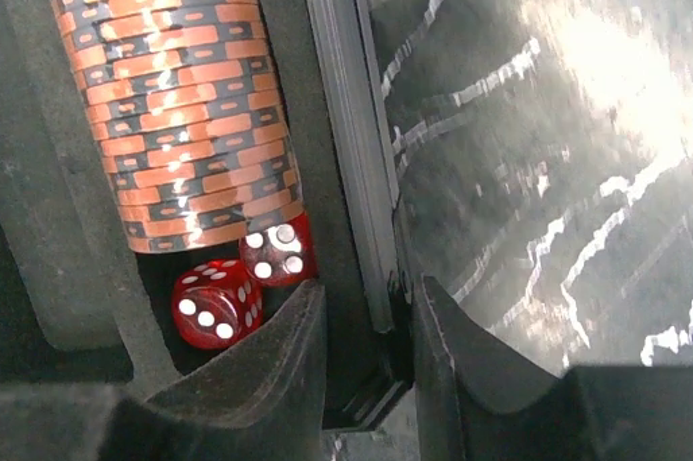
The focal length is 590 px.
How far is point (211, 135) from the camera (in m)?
0.110
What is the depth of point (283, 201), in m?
0.121
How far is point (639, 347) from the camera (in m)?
0.182
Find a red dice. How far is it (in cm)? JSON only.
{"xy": [277, 255], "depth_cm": 13.4}
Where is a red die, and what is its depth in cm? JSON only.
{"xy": [217, 299], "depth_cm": 13.8}
